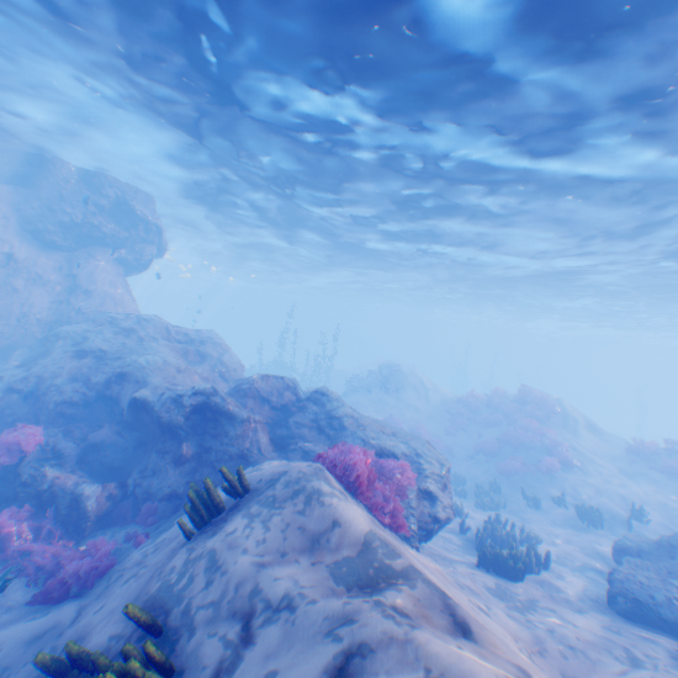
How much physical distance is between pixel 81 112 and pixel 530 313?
1887 inches

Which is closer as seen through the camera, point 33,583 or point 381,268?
point 33,583

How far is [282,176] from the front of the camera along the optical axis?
17.7 metres

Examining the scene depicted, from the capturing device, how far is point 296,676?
3.60 metres

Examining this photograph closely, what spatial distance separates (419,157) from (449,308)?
143 feet

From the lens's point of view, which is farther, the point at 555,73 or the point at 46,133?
the point at 46,133

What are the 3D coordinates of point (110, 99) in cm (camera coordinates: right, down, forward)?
(-786, -830, 1326)

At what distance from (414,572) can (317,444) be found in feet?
19.8

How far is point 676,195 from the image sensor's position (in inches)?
548

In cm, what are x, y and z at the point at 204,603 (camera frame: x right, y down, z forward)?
(-169, 330, 518)

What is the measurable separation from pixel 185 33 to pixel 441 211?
13.0m

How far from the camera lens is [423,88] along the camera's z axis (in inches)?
404

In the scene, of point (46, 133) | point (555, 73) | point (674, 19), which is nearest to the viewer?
point (674, 19)

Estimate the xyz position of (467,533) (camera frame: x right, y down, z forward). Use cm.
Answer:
(446, 663, 1391)

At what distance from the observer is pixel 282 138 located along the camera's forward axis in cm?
1417

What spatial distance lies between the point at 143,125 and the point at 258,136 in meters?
4.56

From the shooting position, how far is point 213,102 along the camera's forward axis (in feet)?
41.0

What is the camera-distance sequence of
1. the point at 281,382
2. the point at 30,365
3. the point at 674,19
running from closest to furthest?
the point at 674,19 < the point at 281,382 < the point at 30,365

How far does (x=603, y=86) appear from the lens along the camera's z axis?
921cm

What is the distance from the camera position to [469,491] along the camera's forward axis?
2031 cm

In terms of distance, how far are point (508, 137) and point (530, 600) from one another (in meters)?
12.5

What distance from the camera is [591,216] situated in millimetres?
16880
